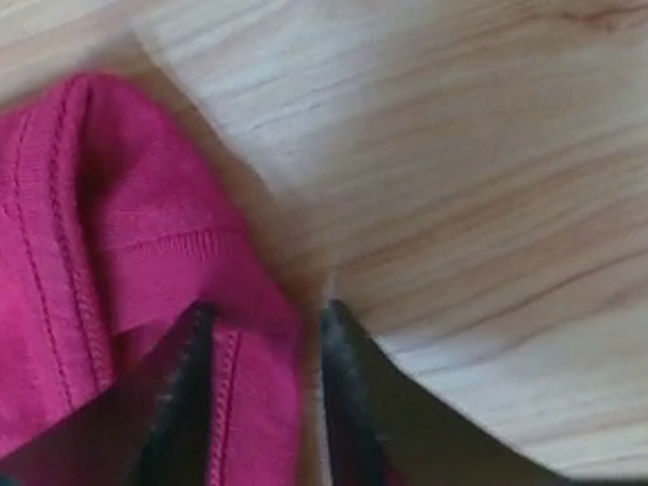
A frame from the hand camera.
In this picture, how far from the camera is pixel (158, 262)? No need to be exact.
15 centimetres.
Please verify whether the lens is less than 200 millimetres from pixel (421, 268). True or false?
True.
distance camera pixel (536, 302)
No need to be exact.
14 centimetres.
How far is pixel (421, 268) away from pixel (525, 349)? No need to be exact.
2 centimetres.
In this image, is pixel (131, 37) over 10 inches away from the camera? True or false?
False.
